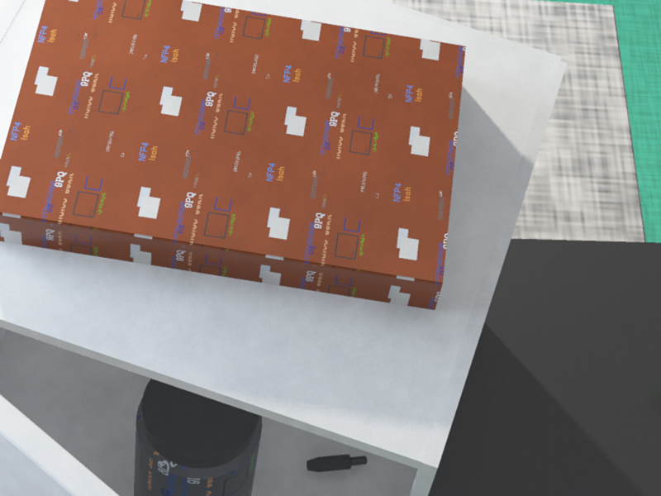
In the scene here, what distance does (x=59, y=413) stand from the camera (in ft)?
3.600

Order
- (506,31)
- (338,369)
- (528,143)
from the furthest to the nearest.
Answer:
(506,31)
(528,143)
(338,369)

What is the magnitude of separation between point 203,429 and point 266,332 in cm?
11.8

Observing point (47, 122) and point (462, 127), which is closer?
point (47, 122)

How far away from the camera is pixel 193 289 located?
2.786 feet

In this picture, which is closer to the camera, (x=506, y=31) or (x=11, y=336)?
(x=11, y=336)

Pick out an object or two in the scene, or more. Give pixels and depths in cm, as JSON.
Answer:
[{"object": "jar", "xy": [193, 445], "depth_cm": 93.1}]

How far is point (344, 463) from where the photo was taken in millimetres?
1090

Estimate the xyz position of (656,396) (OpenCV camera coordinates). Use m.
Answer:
(0.217, 0.099, 1.161)

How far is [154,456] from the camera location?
94.5cm

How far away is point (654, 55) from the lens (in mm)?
2321

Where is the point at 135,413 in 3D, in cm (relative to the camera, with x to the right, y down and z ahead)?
(-12.4, 10.5, 110.3)

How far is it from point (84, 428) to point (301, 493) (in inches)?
5.60

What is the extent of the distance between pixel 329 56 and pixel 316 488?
0.308 meters

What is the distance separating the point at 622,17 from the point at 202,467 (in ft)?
5.083

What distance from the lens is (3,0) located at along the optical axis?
1290 mm

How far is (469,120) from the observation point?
0.926m

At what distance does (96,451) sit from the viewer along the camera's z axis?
108.5 centimetres
